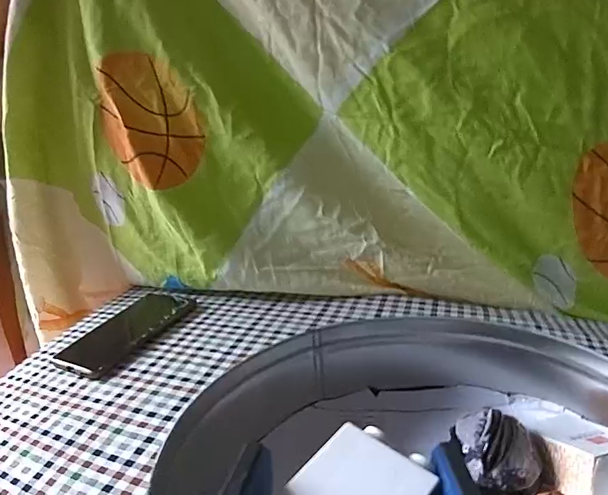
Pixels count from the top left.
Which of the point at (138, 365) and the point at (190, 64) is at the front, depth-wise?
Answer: the point at (138, 365)
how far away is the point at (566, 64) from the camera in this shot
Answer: ~323 mm
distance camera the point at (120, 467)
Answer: ~218 mm
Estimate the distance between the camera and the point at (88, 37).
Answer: ~408 mm
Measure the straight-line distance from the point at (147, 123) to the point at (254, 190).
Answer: ~143 mm
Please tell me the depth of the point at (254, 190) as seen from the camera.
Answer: ~440 mm
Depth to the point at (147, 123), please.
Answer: ~426 mm
